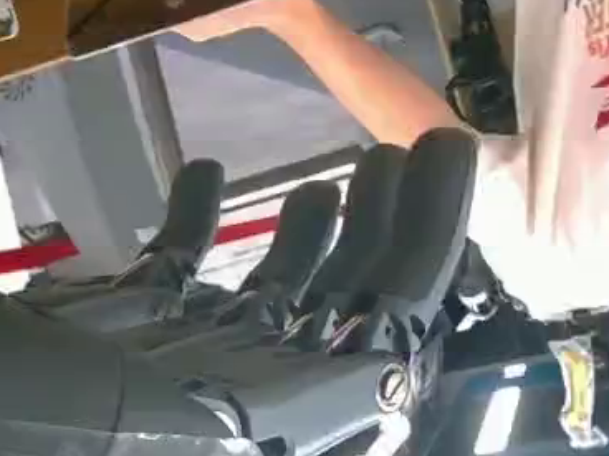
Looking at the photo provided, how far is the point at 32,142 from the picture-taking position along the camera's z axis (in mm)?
1291

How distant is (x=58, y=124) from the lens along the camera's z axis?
1257 mm

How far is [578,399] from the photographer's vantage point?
187.1cm

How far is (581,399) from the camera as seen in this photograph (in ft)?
6.12
